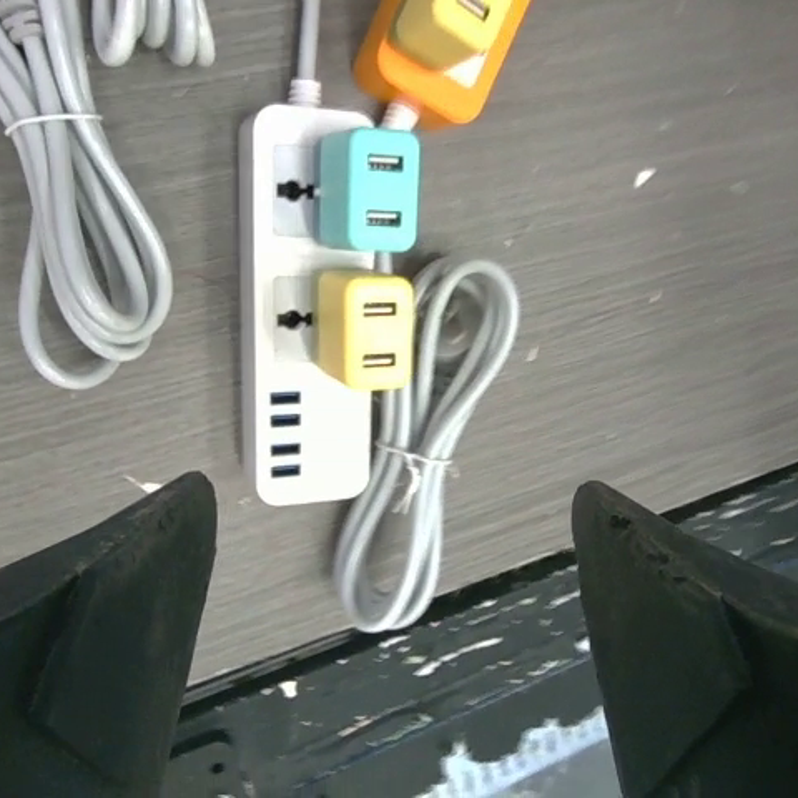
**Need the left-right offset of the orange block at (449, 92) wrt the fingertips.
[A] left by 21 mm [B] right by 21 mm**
B

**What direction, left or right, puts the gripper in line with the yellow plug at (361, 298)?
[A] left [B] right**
A

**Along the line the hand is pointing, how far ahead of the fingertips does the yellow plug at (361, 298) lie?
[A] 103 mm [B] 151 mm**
A

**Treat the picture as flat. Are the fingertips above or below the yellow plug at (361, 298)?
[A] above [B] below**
B

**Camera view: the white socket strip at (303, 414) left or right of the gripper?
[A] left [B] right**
A

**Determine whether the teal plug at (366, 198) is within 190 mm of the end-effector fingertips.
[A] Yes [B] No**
A

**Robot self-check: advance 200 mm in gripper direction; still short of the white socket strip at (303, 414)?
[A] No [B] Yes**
A

